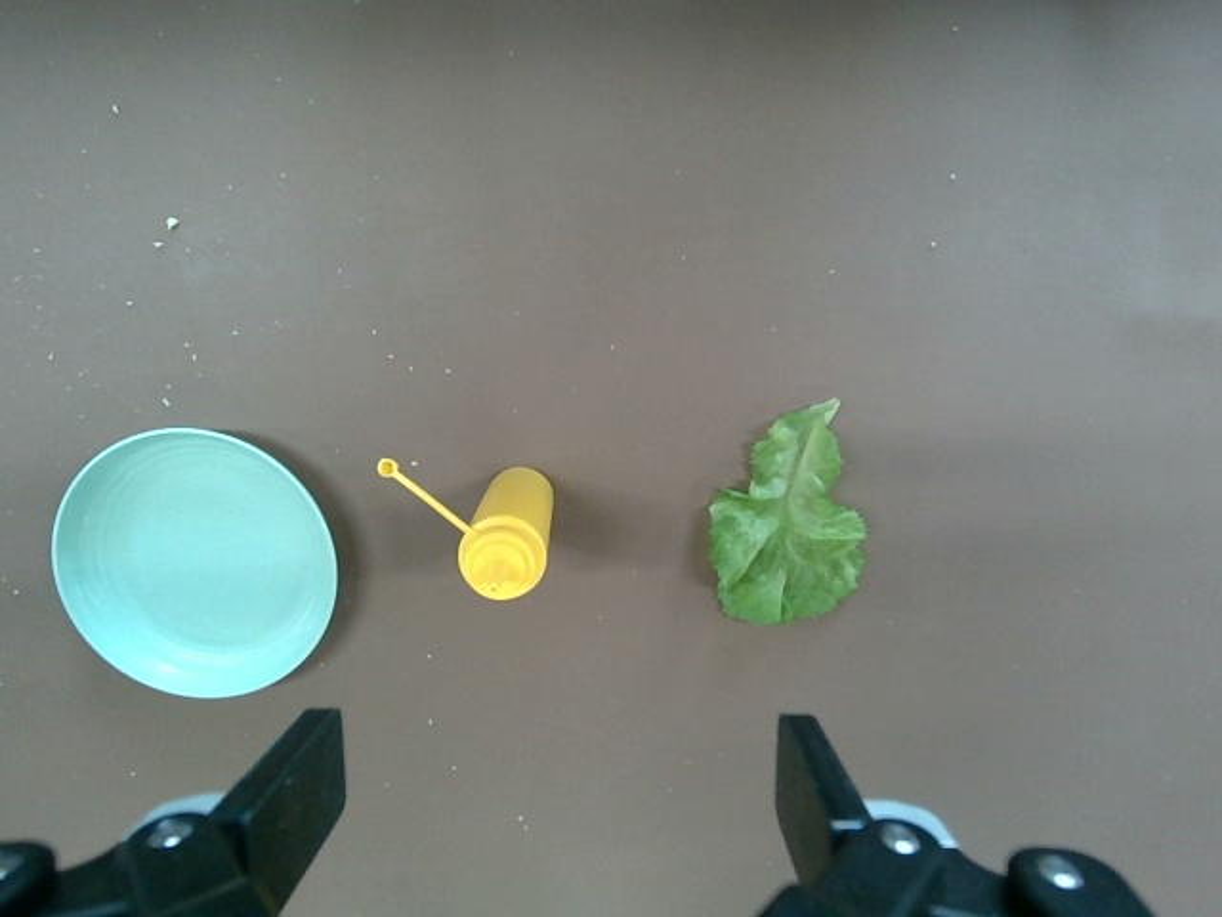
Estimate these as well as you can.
Query: Please report the distance between the lens and the mint-green plate at pixel (193,553). Give it in centimeters.
Result: 53.4 cm.
Query: Let me know the depth of the yellow plastic squeeze bottle at pixel (503,549). Give it in centimeters.
Result: 38.3 cm.
Query: Planning a pinch grasp on the mint-green plate at pixel (193,553): how wide is it? Give it in centimeters.
Result: 19.9 cm.
